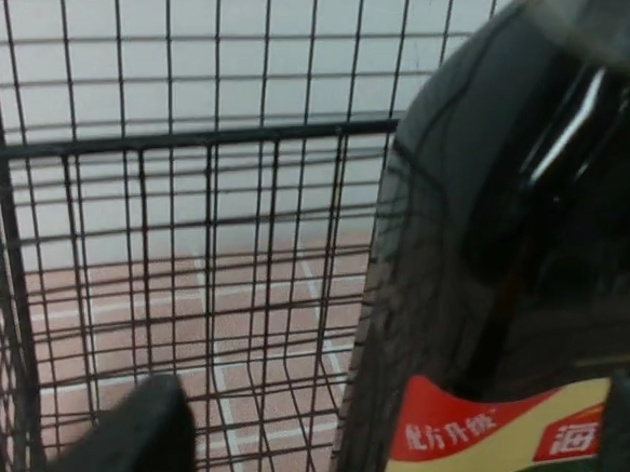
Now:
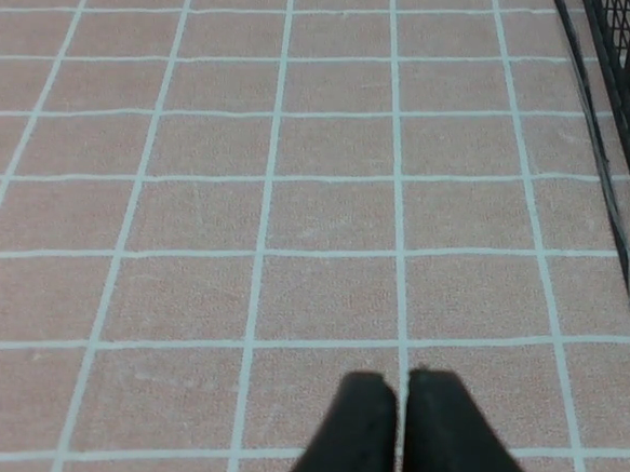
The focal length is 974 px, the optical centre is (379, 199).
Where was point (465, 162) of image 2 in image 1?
out of view
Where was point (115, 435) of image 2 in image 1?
out of view
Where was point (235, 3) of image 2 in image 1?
out of view
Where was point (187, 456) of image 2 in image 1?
out of view
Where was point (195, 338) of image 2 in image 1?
out of view
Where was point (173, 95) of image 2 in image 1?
out of view
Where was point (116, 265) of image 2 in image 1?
out of view
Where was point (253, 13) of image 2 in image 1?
out of view
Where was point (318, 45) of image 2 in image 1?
out of view
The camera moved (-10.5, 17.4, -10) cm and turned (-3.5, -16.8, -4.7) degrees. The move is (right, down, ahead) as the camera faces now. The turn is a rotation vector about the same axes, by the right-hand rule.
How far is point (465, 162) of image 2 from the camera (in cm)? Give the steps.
In image 1: out of view, so can't triangulate
Depth by eye ≈ 38.6 cm
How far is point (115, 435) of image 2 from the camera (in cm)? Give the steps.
In image 1: out of view, so can't triangulate
Depth by eye ≈ 28.2 cm
